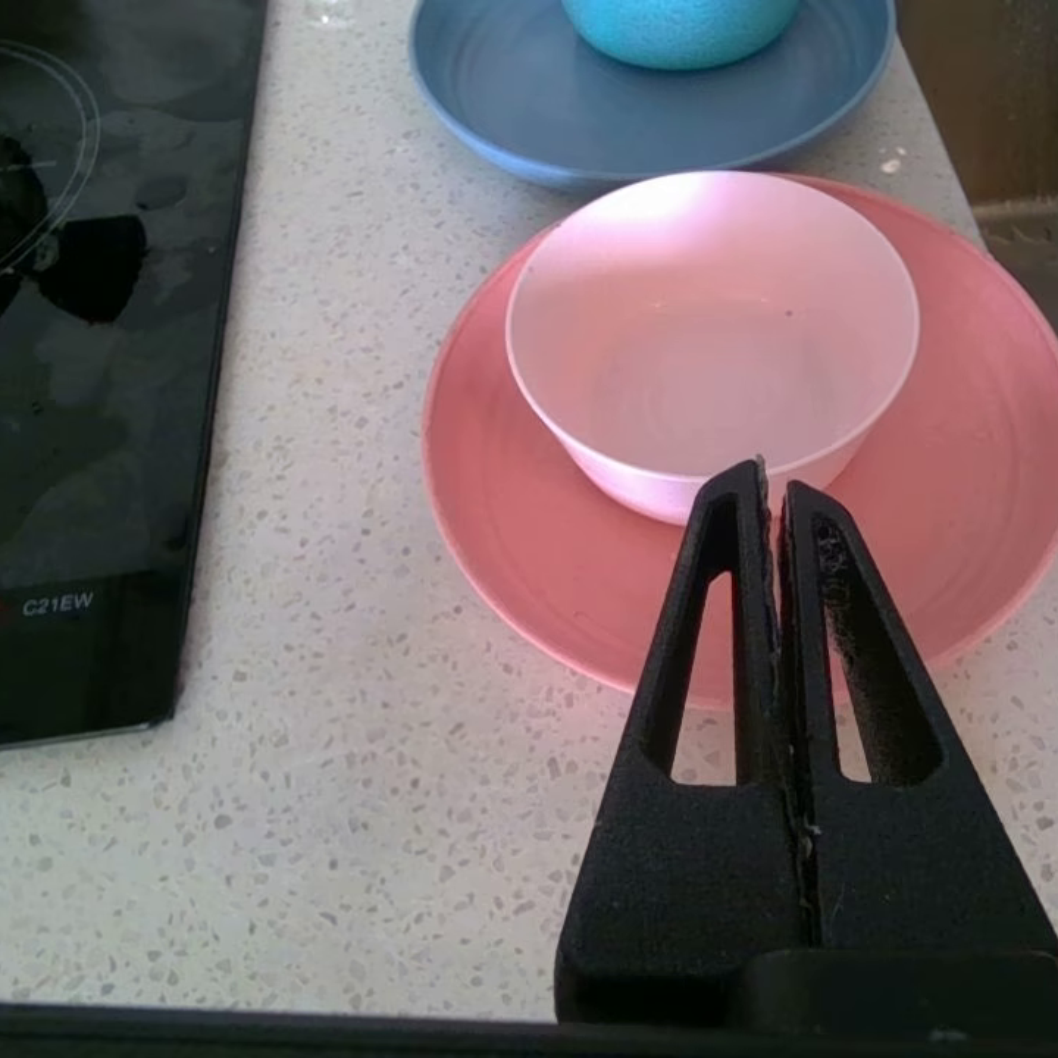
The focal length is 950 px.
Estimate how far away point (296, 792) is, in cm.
25.0
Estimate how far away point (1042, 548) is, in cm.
25.3
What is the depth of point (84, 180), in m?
0.359
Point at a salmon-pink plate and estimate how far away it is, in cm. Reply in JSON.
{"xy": [957, 487], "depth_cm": 27.0}
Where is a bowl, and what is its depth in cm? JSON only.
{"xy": [709, 318], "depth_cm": 30.7}
